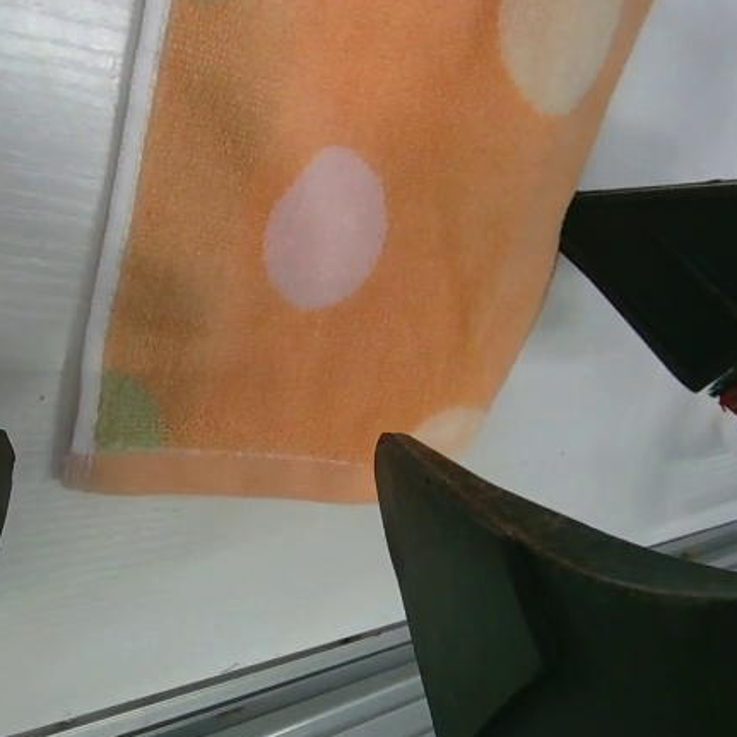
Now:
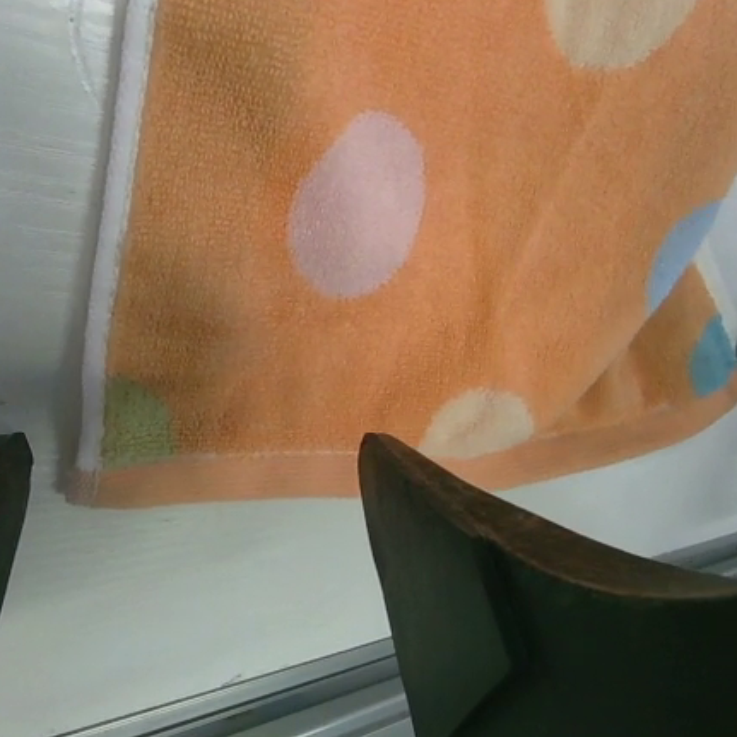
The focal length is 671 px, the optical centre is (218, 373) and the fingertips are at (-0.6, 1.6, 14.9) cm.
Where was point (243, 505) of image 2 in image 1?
[228, 501]
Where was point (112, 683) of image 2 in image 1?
[117, 669]
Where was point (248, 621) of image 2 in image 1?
[242, 613]
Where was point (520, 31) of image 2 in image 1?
[477, 81]
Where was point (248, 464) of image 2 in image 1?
[232, 462]
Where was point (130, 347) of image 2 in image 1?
[125, 344]
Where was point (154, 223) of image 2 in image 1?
[152, 232]
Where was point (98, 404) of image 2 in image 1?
[94, 393]
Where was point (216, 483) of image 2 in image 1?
[201, 477]
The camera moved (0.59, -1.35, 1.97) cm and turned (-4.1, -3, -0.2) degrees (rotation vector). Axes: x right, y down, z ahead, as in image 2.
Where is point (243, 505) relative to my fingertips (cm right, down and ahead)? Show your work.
Same point in image 1: (228, 501)
Lens distortion: small
Without the rotation = (228, 501) rotated by (4.1, 3, 0.2) degrees = (263, 452)
Shift in y = 452 − 505 = -53 px
Pixels from centre = 452 − 373 = 79 px
Depth = (focal length × move down − pixels from centre × move ahead) / shift = (671 × (-1.35) − 79 × 1.97) / (-53) = (-905.85 − 155.63) / (-53) = -1061.48 / (-53) = 20.0 cm
Right of the camera = (x − centre x) × depth / focal length = (243 − 218) × 20.0 / 671 = 0.7 cm
Down from the camera = (y − centre y) × depth / focal length = (505 − 373) × 20.0 / 671 = 3.9 cm
From the fingertips = (right, down, depth) − fingertips = (0.7, 3.9, 20.0) − (-0.6, 1.6, 14.9) = (1.3, 2.3, 5.1) cm
Would the fingertips close on that exact spot? no
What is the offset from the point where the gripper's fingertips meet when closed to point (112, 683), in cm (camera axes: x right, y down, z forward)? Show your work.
Same point in image 1: (117, 669)
Lens distortion: small
Without the rotation = (117, 669) rotated by (4.1, 3, 0.2) degrees = (154, 611)
Shift in y = 611 − 683 = -72 px
Pixels from centre = 611 − 373 = 238 px
Depth = (focal length × move down − pixels from centre × move ahead) / shift = (671 × (-1.35) − 238 × 1.97) / (-72) = (-905.85 − 468.86) / (-72) = -1374.71 / (-72) = 19.1 cm
Right of the camera = (x − centre x) × depth / focal length = (112 − 218) × 19.1 / 671 = -3.0 cm
Down from the camera = (y − centre y) × depth / focal length = (683 − 373) × 19.1 / 671 = 8.8 cm
From the fingertips = (right, down, depth) − fingertips = (-3.0, 8.8, 19.1) − (-0.6, 1.6, 14.9) = (-2.4, 7.2, 4.2) cm
Would the fingertips close on that exact spot? no
